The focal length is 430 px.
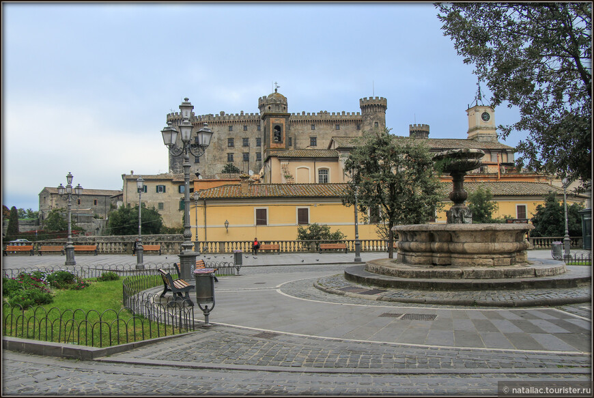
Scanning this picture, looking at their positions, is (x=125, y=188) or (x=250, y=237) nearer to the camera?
(x=250, y=237)

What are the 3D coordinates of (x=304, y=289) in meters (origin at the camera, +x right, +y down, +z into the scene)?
(0.20, 2.59, 12.18)

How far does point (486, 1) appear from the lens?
943cm

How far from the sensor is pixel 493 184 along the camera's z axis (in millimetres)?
39281

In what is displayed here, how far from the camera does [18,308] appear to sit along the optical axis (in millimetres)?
8508

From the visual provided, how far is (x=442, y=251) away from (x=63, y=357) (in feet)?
29.3

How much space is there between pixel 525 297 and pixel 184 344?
685 cm

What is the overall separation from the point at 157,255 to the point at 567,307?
24936 millimetres

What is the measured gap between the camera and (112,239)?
54031mm

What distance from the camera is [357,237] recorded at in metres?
21.6

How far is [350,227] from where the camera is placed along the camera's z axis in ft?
112

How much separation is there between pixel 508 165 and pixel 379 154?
45.8 meters

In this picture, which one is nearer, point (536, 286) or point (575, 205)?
point (536, 286)

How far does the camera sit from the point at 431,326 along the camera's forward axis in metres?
7.09

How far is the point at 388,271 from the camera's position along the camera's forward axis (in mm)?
11758

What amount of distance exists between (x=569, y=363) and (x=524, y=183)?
39.7 m

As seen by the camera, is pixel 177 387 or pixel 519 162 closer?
pixel 177 387

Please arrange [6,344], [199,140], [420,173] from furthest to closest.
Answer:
[420,173] → [199,140] → [6,344]

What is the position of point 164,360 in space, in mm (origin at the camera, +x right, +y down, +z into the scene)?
(-1767, 2154, 5688)

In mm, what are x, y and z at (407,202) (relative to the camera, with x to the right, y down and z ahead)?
(4209, 130, 16312)

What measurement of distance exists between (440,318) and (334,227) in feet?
86.4

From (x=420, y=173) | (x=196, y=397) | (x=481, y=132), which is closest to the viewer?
(x=196, y=397)

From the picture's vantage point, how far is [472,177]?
47625 mm
